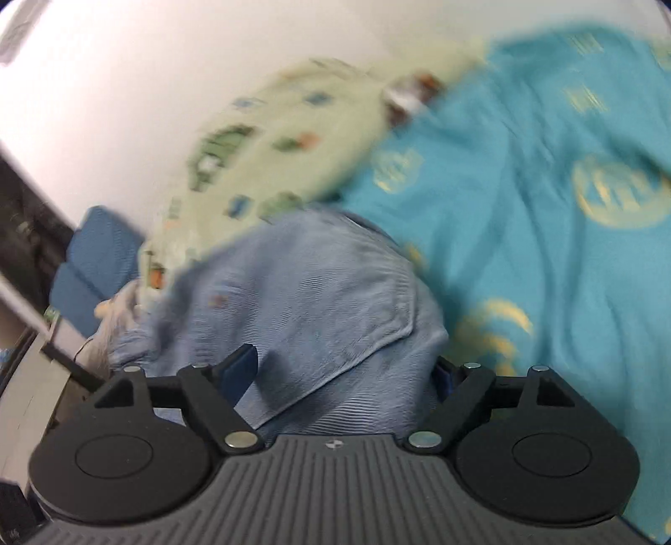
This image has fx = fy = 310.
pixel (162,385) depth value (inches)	3.1
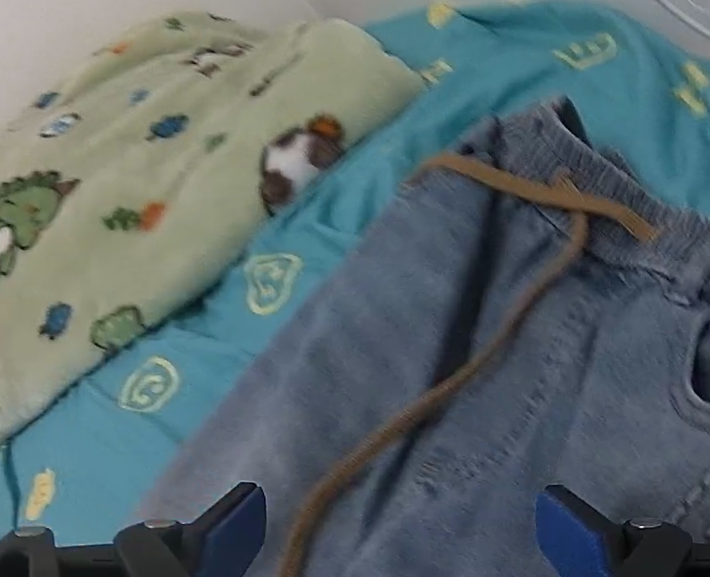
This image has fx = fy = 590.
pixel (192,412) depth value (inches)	18.6
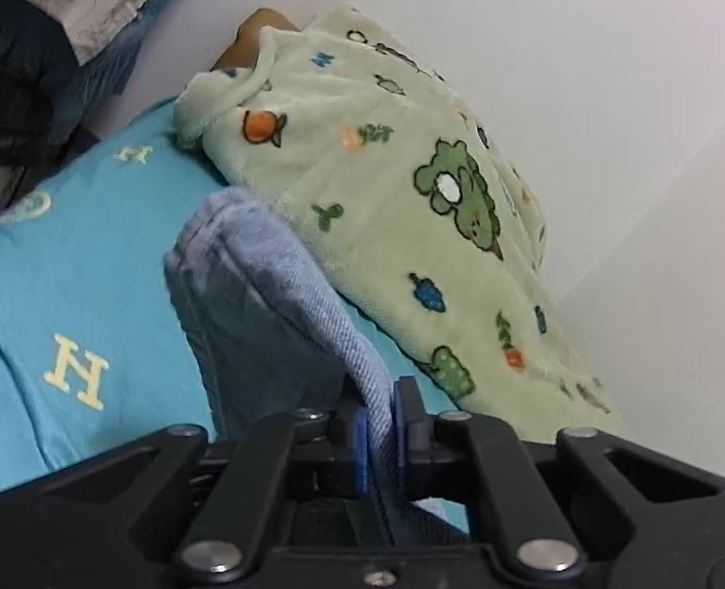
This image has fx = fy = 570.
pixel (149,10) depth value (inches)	38.7
